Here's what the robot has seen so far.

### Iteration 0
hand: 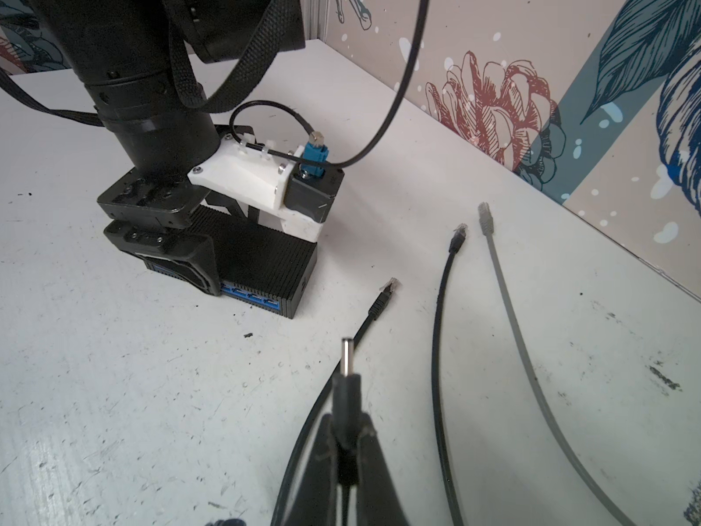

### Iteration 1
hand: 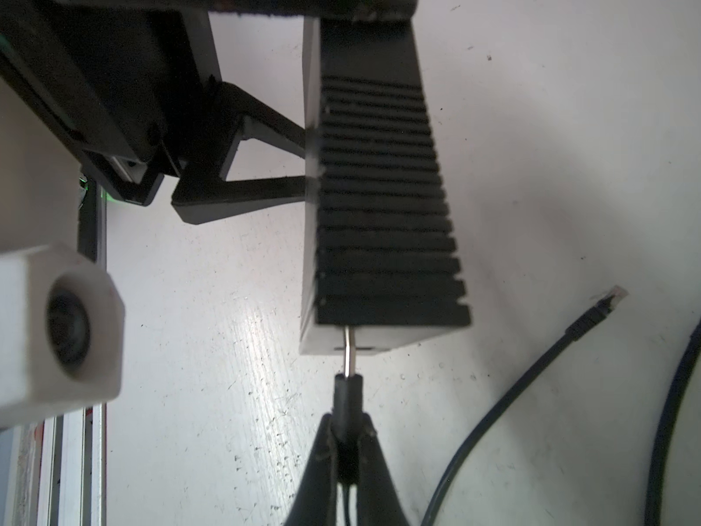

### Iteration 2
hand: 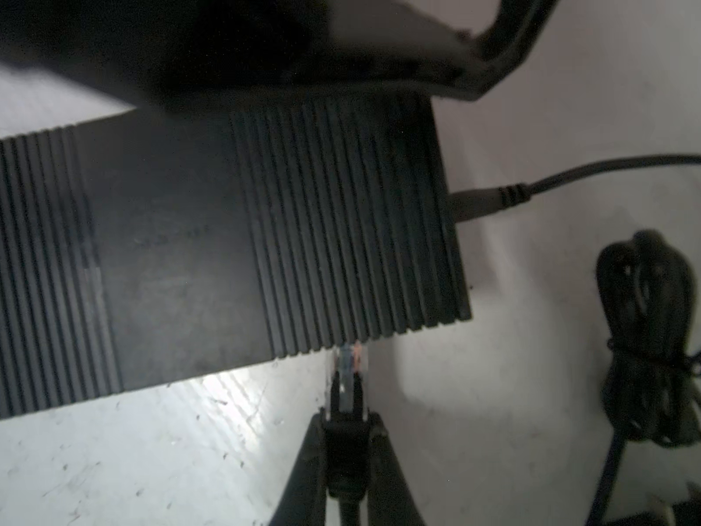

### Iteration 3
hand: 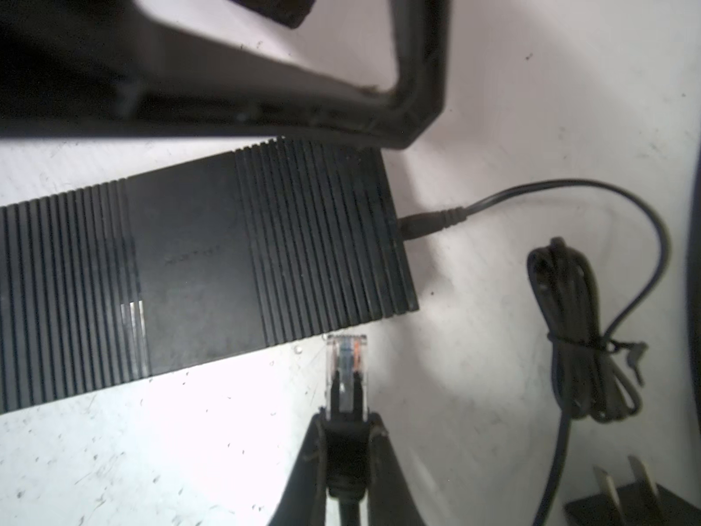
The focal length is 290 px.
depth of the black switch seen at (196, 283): 4.0 inches
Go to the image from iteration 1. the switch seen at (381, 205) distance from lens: 2.2 inches
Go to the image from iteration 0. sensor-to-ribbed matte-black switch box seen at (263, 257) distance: 10.2 inches
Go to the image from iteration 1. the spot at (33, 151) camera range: 3.2 inches
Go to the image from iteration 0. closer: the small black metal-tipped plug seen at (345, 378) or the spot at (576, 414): the small black metal-tipped plug seen at (345, 378)
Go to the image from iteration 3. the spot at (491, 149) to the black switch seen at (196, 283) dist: 5.0 inches
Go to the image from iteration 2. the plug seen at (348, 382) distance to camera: 3.2 inches
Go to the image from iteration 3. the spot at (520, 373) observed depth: 4.6 inches
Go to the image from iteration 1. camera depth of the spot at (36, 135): 3.3 inches
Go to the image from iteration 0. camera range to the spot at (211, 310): 10.0 inches
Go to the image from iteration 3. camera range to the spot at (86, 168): 5.1 inches
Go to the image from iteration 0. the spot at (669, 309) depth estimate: 13.3 inches
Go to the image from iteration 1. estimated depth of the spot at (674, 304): 8.0 inches
